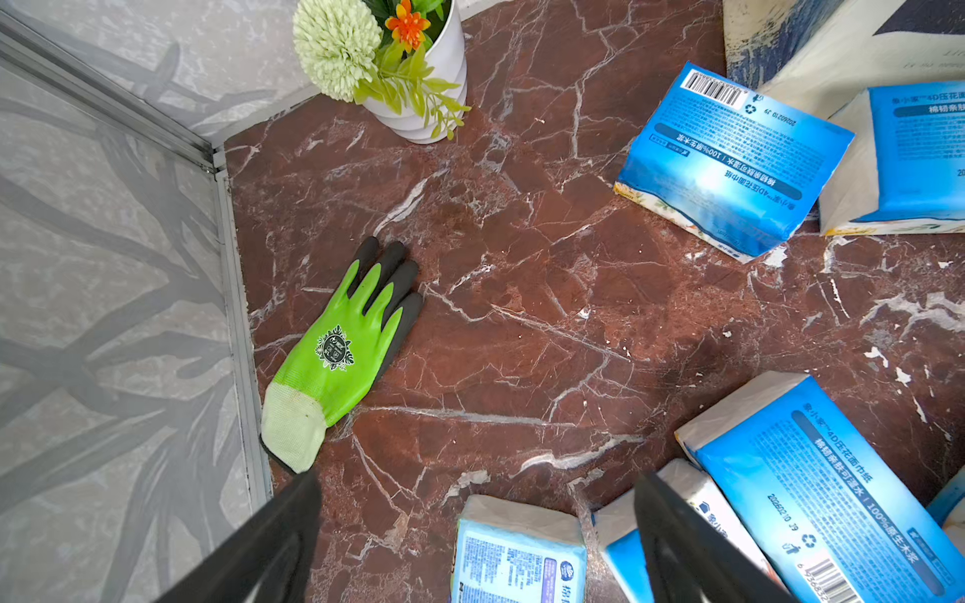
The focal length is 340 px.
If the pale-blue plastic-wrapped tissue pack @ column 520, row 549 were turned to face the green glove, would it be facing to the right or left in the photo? left
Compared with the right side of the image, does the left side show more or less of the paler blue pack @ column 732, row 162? less
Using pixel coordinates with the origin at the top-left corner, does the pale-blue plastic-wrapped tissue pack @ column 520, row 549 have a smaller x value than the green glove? no
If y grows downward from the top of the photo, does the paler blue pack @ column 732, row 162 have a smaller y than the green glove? yes
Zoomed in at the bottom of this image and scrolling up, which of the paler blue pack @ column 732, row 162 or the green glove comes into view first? the green glove
